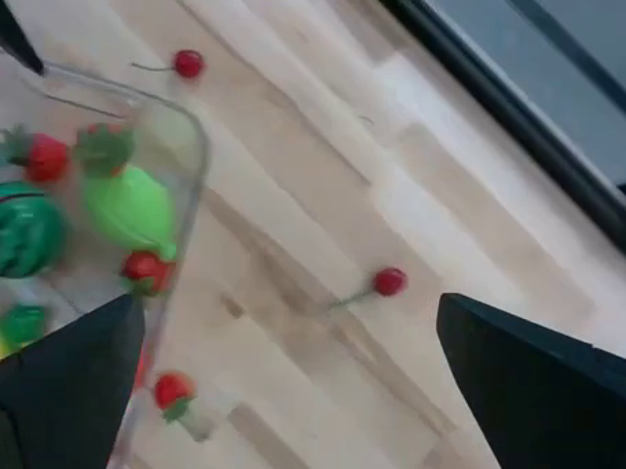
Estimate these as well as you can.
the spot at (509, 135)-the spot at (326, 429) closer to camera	The spot at (326, 429).
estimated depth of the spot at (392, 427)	14 inches.
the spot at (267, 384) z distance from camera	13 inches.
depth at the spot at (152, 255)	12 inches.
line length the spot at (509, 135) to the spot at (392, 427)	11 inches.
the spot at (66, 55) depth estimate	13 inches.
